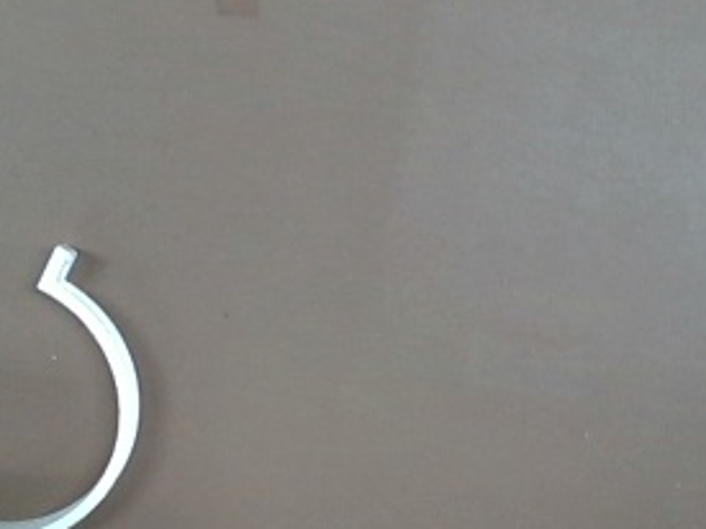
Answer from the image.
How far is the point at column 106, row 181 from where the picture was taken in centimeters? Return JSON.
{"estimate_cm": 55.7}

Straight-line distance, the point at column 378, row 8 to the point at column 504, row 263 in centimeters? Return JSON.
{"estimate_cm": 15.4}

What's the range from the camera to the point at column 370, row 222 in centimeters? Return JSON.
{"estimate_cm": 56.7}

